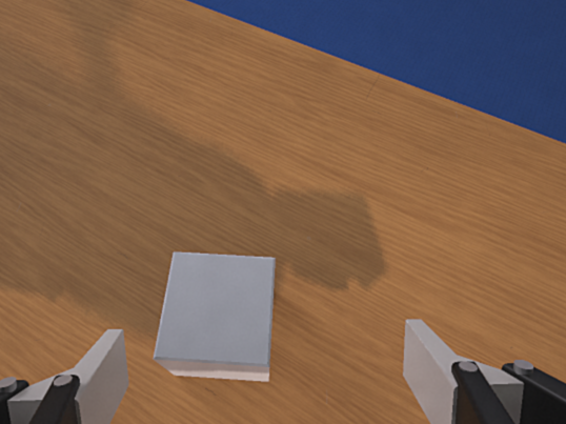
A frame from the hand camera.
Teleop check: in the wrist view, should I jog up or down to line up with point (43,101), and how far?
a. down: 9 cm
b. up: 9 cm
Answer: b.
Can you confirm the jaws are lined up with the block to within 4 cm?
a. No
b. Yes
Answer: b.
Suppose you drive the end effector forward by 17 cm. Would you still come up short of point (297,215)?
a. Yes
b. No
Answer: b.
How far forward of the tool tip is point (453,336), along the tool axis?
a. 1 cm
b. 2 cm
c. 4 cm
Answer: c.
Across and up/down, how far is point (297,215) from where the TCP is pointing?
a. right: 2 cm / up: 3 cm
b. right: 2 cm / down: 3 cm
Answer: a.
Sideways, where's point (453,336) compared to the fingertips?
a. left: 9 cm
b. right: 9 cm
Answer: b.
Does point (43,101) lie left or right of the jaws?
a. left
b. right
Answer: a.
Report the distance point (43,101) lies ahead of the fingertips along the gripper's heading.
a. 10 cm
b. 15 cm
c. 32 cm
d. 22 cm
Answer: b.
